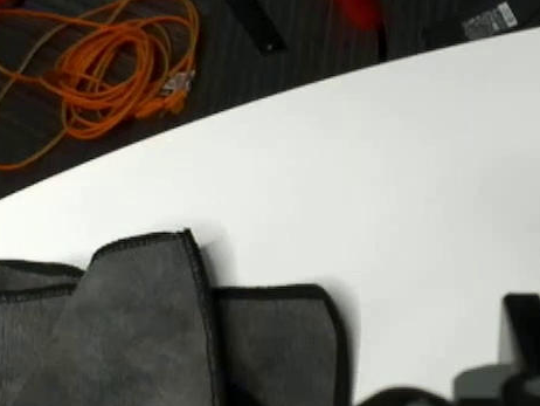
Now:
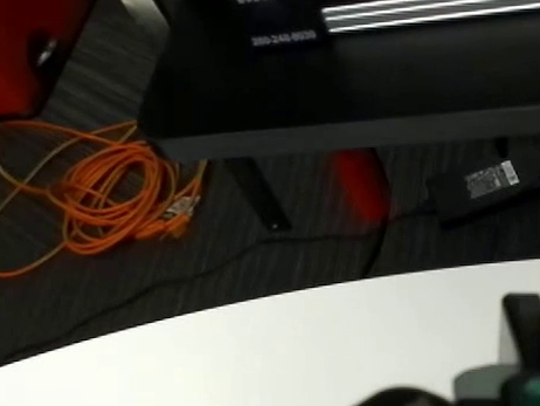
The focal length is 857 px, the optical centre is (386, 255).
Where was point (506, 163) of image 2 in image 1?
[503, 5]
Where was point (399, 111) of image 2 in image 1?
out of view
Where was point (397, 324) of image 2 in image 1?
[399, 105]
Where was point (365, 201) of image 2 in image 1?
[358, 8]
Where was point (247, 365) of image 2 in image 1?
[253, 161]
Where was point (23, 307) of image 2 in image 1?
hidden
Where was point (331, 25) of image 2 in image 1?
out of view
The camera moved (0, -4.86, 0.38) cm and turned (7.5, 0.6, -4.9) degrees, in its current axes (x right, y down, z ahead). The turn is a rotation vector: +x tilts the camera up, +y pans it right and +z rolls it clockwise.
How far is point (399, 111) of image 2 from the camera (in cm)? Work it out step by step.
Match in image 1: out of view, so can't triangulate
Depth ≈ 35.3 cm
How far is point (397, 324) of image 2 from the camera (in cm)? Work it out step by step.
Match in image 1: (399, 105)
Lens distortion: small
With the camera's turn undone = (399, 105) rotated by (-7.5, -0.6, 4.9) degrees = (398, 220)
Disparity in y = 220 - 324 = -104 px
Pixels from centre = 220 - 255 = -35 px
Depth = (focal length * move down - pixels from centre * move ahead) / disparity = (857 * (-4.86) - (-35) * 0.38) / (-104) = (-4165.02 - (-13.3)) / (-104) = -4151.72 / (-104) = 39.9 cm
